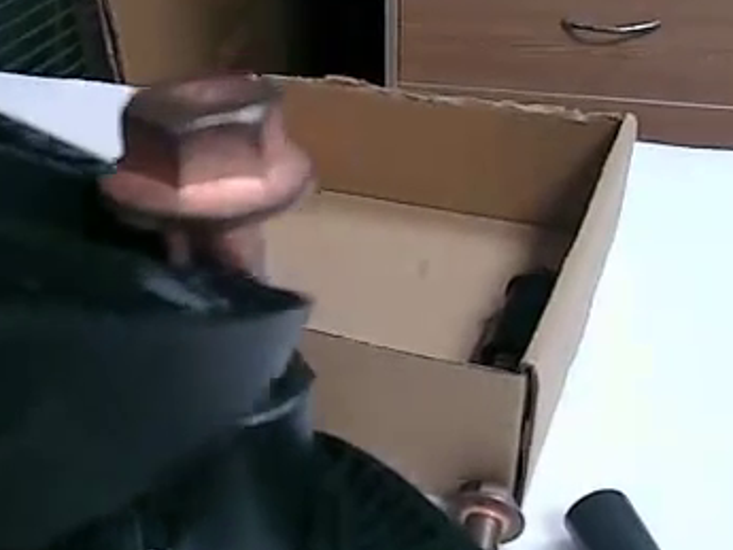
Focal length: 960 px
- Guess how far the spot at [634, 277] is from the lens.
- 366 mm or so.
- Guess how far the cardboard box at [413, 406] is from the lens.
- 260 mm or so.
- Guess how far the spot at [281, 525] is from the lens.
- 122 mm or so.
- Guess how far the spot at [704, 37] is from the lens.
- 1135 mm or so.
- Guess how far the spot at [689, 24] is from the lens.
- 1132 mm or so.
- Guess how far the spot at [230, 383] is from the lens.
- 86 mm or so.
